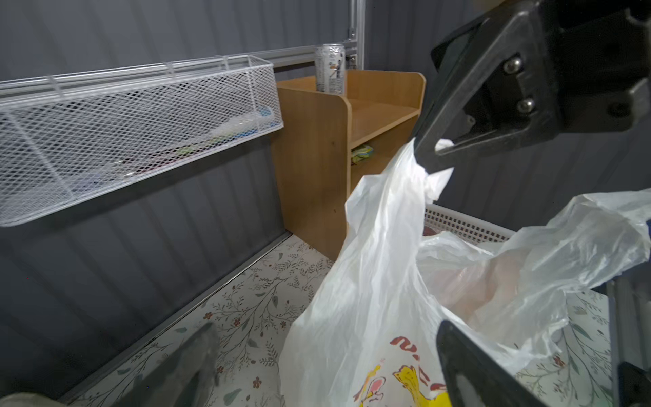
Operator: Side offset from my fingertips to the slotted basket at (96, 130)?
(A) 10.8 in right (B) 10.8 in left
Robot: B
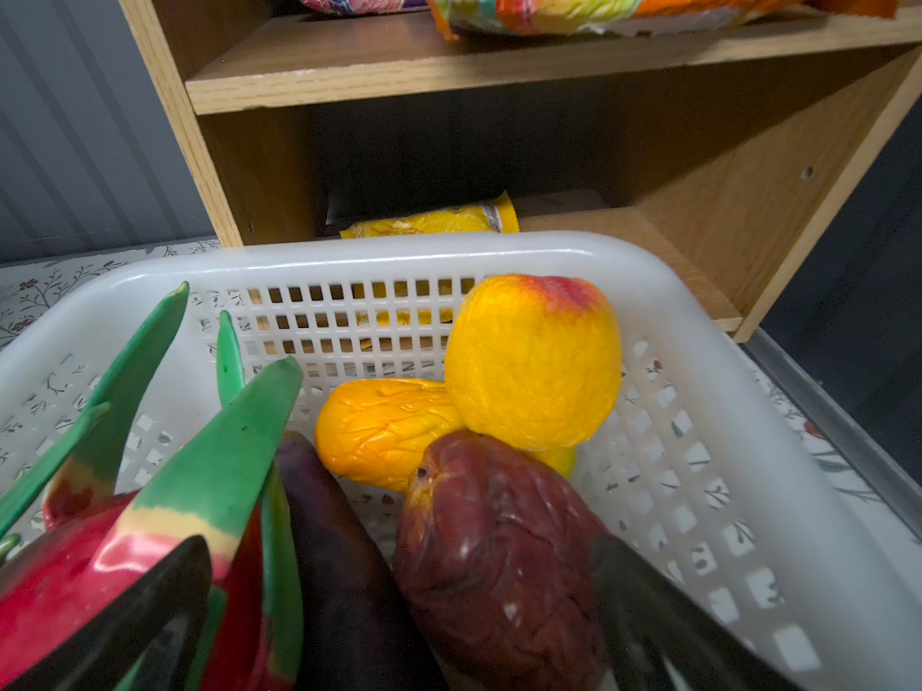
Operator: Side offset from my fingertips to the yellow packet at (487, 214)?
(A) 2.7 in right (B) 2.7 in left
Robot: A
